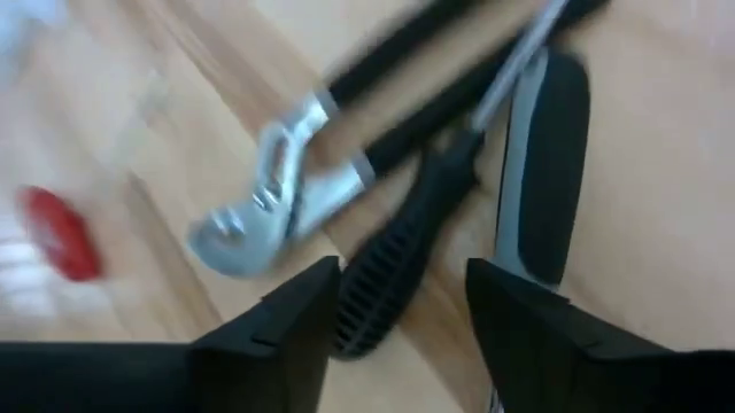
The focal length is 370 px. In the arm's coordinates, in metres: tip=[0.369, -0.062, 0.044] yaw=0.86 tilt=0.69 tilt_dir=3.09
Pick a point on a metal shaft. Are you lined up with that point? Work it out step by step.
Metal shaft: pixel (532, 41)
Spot straight below the gripper: (442, 275)
Error right in the image: about 0.039 m
Error up in the image: about 0.079 m
Image right, in the arm's axes = (cos(yaw), sin(yaw)) = (cos(0.86), sin(0.86)) = (0.652, 0.758)
Image up, in the arm's axes = (-sin(yaw), cos(yaw)) = (-0.758, 0.652)
Move = error right * image right + error up * image up = 0.039 * (0.652, 0.758) + 0.079 * (-0.758, 0.652) = (-0.034, 0.081) m
New position = tip + move = (0.369, -0.062) + (-0.034, 0.081) = (0.335, 0.019) m
Distance to move = sqrt((-0.034)^2 + 0.081^2) = 0.088 m
Lined up (within 0.02 m)? 0.088 >= 0.02, so no
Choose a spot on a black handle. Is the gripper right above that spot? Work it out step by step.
Black handle: pixel (384, 271)
Spot straight below the gripper: (442, 275)
Error right in the image: about -0.016 m
Error up in the image: about 0.001 m
Image right, in the arm's axes = (cos(yaw), sin(yaw)) = (cos(0.86), sin(0.86)) = (0.652, 0.758)
Image up, in the arm's axes = (-sin(yaw), cos(yaw)) = (-0.758, 0.652)
Move = error right * image right + error up * image up = -0.016 * (0.652, 0.758) + 0.001 * (-0.758, 0.652) = (-0.011, -0.011) m
New position = tip + move = (0.369, -0.062) + (-0.011, -0.011) = (0.358, -0.073) m
Distance to move = sqrt((-0.011)^2 + (-0.011)^2) = 0.016 m
Lined up (within 0.02 m)? 0.016 < 0.02, so yes
